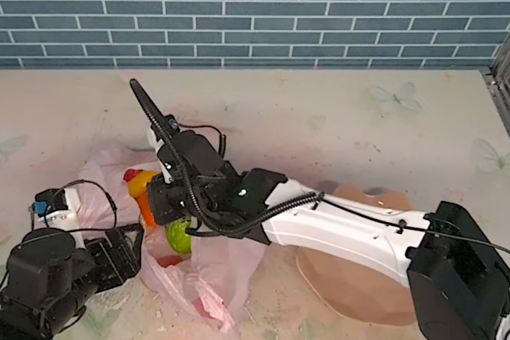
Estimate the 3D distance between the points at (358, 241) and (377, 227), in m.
0.023
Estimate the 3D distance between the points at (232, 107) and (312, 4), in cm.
27.0
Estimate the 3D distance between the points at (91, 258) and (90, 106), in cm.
54.2
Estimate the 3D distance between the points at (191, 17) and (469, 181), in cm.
64.5
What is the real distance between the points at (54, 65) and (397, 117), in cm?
78.3
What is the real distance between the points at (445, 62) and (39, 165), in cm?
92.4
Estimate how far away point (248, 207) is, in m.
0.628
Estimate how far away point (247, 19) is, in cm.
116.9
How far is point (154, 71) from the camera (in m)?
1.258
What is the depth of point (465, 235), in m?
0.509
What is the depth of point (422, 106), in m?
1.181
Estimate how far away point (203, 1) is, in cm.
112.9
